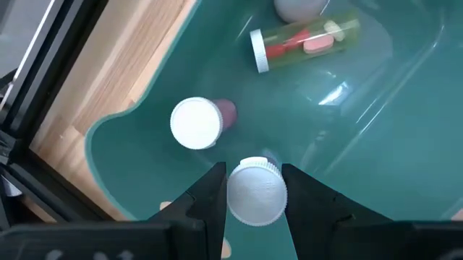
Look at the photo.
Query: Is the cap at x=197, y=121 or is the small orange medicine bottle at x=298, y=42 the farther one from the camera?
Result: That would be the small orange medicine bottle.
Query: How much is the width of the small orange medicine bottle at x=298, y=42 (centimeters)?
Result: Approximately 2.3 centimeters.
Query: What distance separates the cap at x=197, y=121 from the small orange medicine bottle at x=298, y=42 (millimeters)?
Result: About 86 millimeters.
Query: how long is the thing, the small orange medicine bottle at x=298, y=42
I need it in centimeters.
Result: It measures roughly 6.6 centimeters.
